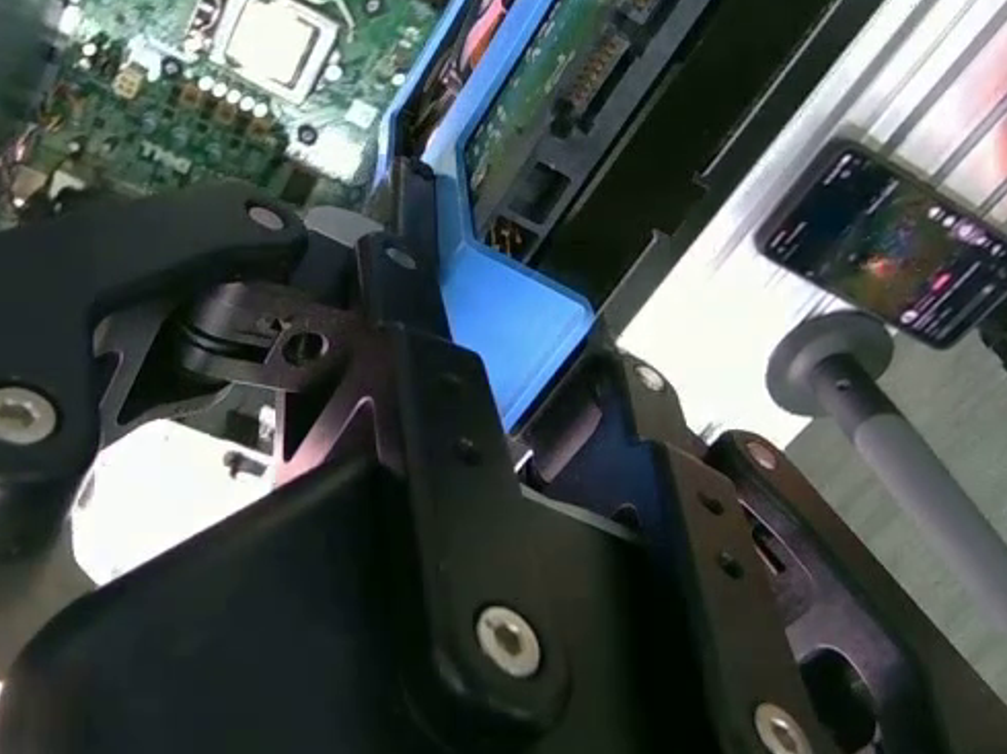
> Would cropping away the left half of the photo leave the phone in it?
yes
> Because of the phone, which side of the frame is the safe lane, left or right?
left
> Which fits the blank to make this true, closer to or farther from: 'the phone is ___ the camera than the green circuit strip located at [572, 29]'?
farther from
